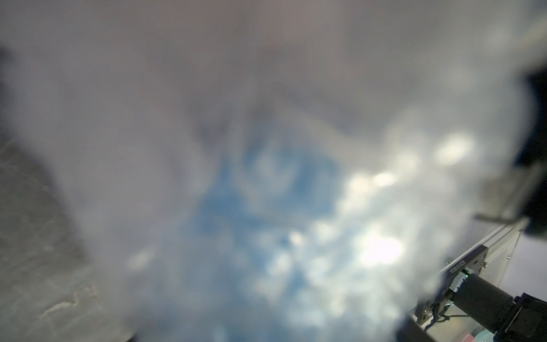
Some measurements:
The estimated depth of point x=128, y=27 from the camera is 7.9 centimeters.
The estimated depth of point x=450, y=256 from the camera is 29.8 centimeters.
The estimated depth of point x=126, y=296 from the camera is 10.9 centimeters.
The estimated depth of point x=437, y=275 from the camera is 29.4 centimeters.
